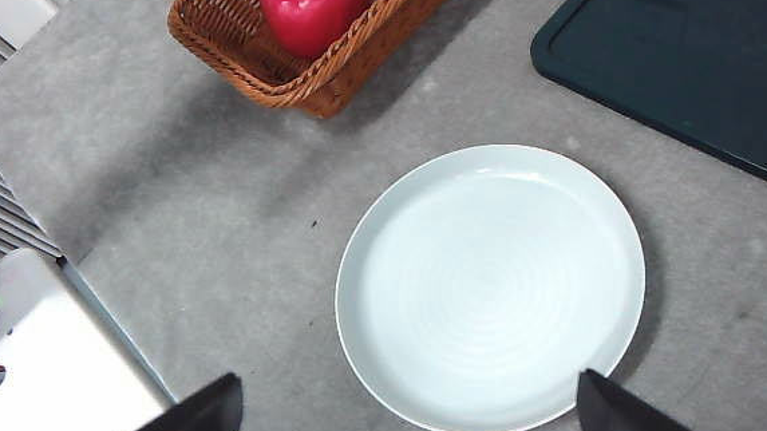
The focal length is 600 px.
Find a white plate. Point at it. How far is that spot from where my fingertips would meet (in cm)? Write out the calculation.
Where the fingertips would meet: at (414, 390), depth: about 12.3 cm
White plate: at (493, 277), depth: about 37.0 cm
Forward = object depth - fingertip depth = 37.0 - 12.3 = 24.7 cm
Right of the fingertips: about 5.0 cm
Down from the fingertips: about -1.0 cm
Straight-line distance = sqrt(forward^2 + right^2 + down^2) = sqrt(24.7^2 + 5.0^2 + (-1.0)^2) = 25.2 cm
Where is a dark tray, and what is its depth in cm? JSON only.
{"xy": [695, 30], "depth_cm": 39.8}
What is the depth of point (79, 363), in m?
0.461
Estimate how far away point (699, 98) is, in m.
0.375
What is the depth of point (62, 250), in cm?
51.9
